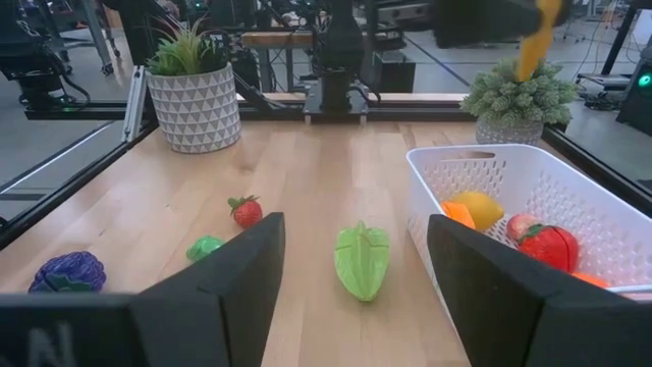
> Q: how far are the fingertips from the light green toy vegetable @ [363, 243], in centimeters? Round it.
19 centimeters
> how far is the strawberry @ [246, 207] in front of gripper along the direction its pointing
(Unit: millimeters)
234 millimeters
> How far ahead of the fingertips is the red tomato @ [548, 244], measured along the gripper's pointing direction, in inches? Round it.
6 inches
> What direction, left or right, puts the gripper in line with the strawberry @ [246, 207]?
left
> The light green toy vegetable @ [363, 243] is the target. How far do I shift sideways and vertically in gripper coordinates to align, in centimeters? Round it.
right: 2 centimeters / down: 10 centimeters
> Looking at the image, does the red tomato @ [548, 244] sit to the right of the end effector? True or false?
true
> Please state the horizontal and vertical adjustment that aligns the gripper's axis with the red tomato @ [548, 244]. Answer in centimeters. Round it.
right: 19 centimeters / down: 10 centimeters
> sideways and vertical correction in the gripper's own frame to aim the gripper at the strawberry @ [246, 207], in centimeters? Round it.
left: 10 centimeters / down: 10 centimeters
